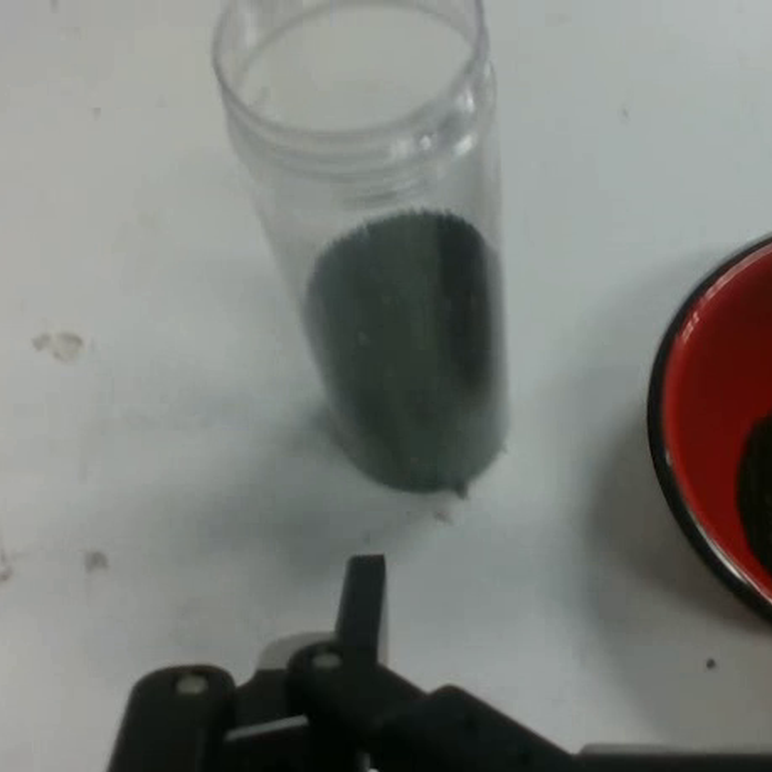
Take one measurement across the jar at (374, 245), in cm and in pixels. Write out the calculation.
Physical size ≈ 6.1 cm
Edges: (271, 250), (499, 241)
Apparent size = √((499 − 271)² + (250 − 241)²) = 228 px
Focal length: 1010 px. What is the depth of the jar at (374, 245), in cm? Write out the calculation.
Distance = focal length × physical size / apparent size = 1010 × 6.1 / 228 = 27.0 cm
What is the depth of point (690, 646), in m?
0.33
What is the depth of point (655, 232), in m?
0.41
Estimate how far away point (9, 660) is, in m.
0.35
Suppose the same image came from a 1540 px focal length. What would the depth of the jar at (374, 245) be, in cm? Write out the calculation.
Distance = focal length × physical size / apparent size = 1540 × 6.1 / 228 = 41.2 cm
